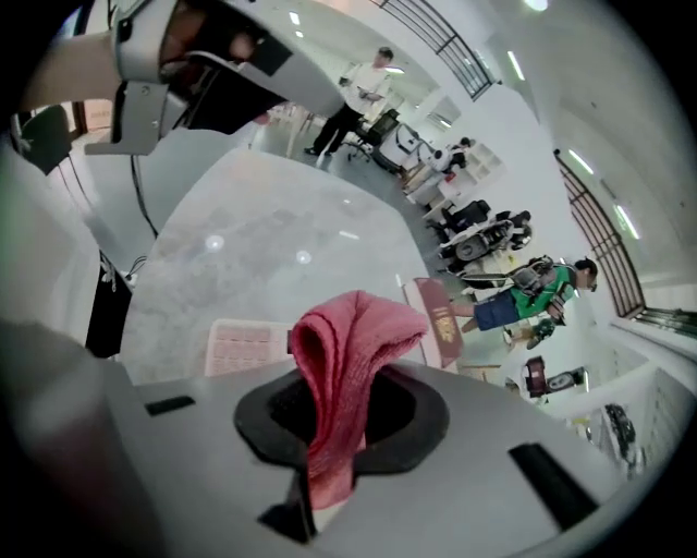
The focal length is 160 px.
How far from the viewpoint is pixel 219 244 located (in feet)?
0.728

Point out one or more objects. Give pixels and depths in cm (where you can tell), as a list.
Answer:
- dark red booklet [442, 322]: 37.5 cm
- marble table [240, 252]: 23.7 cm
- pale pink calculator [249, 347]: 17.4 cm
- folded red cloth [346, 359]

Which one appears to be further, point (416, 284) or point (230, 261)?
point (416, 284)

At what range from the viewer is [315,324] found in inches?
2.73

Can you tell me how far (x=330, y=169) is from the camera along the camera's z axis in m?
2.162

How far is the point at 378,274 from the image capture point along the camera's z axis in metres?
0.393

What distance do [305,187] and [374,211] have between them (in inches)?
9.48

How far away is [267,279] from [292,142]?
218.6 centimetres

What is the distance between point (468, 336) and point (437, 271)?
43.82 inches

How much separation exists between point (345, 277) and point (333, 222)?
14.7 cm

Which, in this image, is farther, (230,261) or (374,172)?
(374,172)

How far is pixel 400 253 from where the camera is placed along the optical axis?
0.497 metres

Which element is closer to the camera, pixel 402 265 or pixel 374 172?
pixel 402 265

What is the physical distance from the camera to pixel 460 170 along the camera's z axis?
2808 millimetres

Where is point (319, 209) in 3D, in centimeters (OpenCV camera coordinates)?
(-6.9, -15.5, 38.6)

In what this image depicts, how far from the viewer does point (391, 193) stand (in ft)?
9.391

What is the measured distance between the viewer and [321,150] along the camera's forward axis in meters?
2.155

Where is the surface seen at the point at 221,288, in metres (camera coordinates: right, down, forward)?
(-0.179, 0.022, 0.199)
